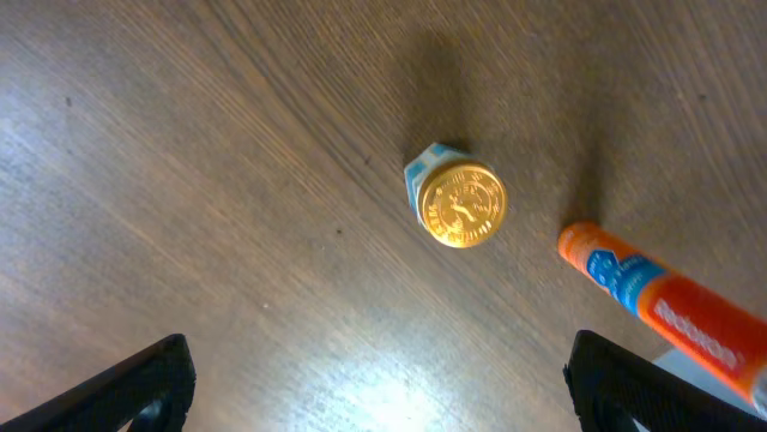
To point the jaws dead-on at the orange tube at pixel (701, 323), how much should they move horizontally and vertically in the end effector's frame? right: 12.1 cm and down: 2.8 cm
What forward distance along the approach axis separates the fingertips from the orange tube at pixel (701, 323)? 4.3 cm
